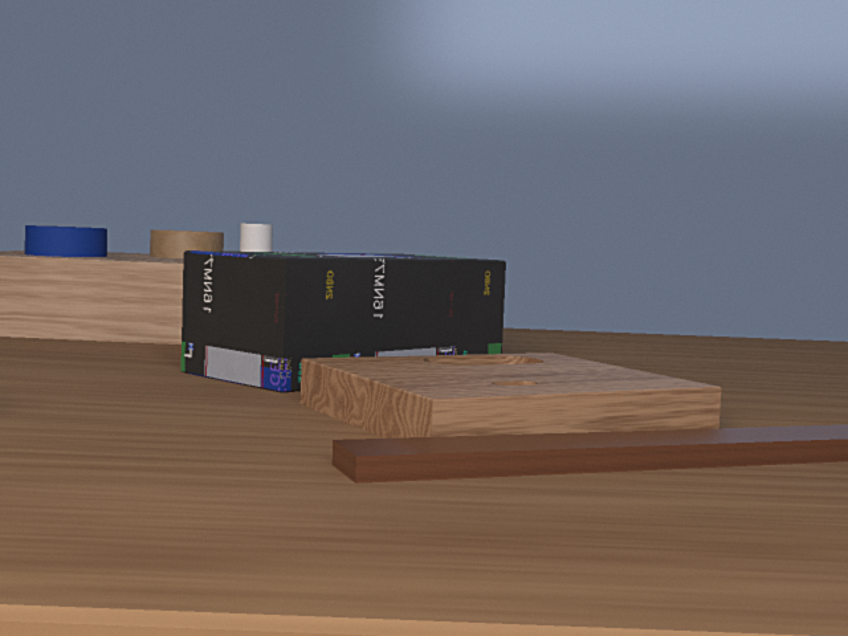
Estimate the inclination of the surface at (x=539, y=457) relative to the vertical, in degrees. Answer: 0
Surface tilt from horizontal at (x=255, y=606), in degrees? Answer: 0
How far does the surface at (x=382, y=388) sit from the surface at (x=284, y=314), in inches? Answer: 3
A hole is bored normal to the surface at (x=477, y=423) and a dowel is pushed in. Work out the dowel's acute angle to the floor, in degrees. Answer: 0
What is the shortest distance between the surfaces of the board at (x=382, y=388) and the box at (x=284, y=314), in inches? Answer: 1
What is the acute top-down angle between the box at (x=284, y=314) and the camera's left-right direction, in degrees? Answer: 46
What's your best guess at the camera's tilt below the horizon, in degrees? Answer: 5
